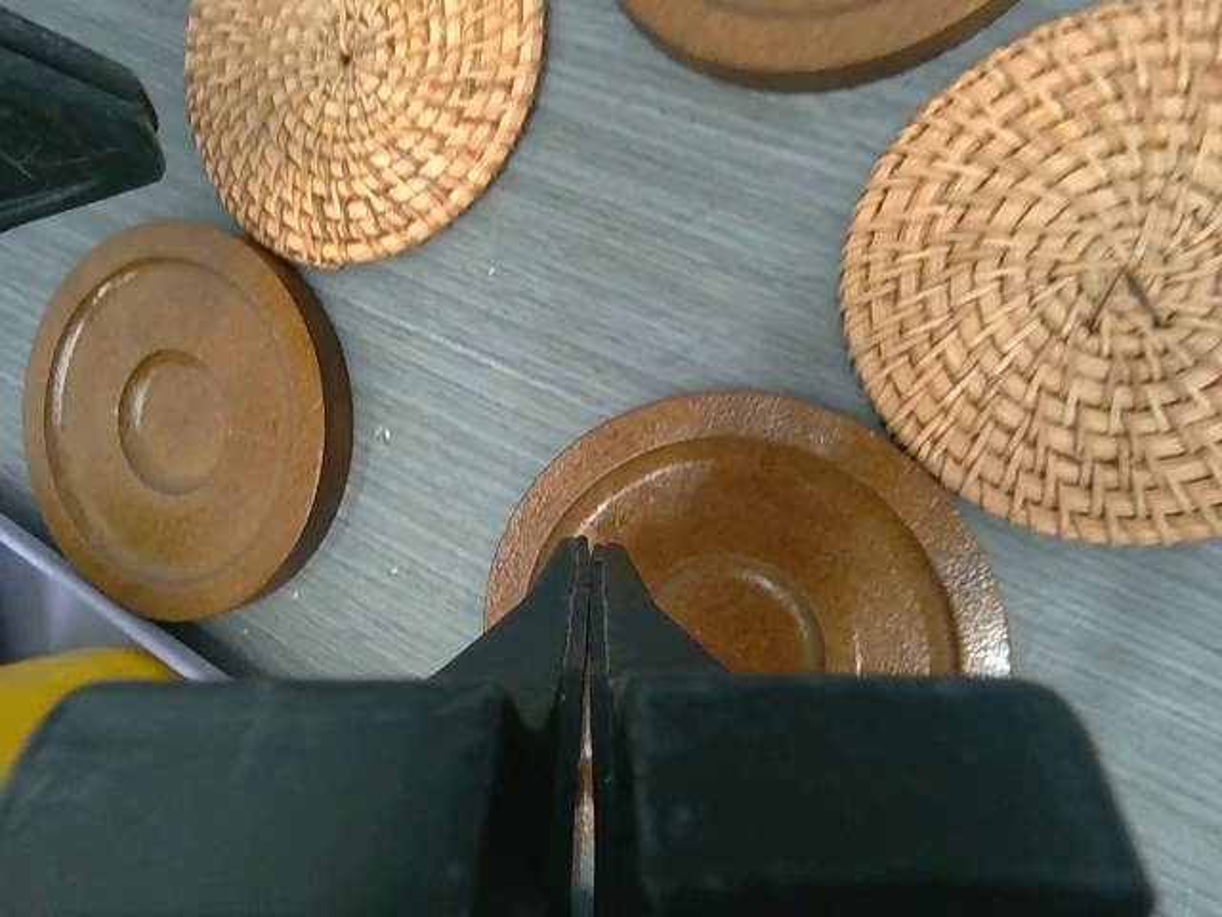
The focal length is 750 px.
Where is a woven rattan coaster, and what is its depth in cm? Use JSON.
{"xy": [354, 123], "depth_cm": 18.8}
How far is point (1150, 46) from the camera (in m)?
0.133
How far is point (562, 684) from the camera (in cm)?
7.7
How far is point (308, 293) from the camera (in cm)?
19.5
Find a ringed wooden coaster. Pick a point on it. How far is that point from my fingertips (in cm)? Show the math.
Where the fingertips would meet: pixel (589, 557), depth ≈ 14.9 cm
Ringed wooden coaster: pixel (783, 533), depth ≈ 15.4 cm
Ahead = object depth - fingertip depth = 15.4 - 14.9 = 0.5 cm
Right of the fingertips ≈ 4.0 cm
Down from the fingertips ≈ -0.4 cm
Total distance = sqrt(ahead^2 + right^2 + down^2) = sqrt(0.5^2 + 4.0^2 + (-0.4)^2) = 4.1 cm
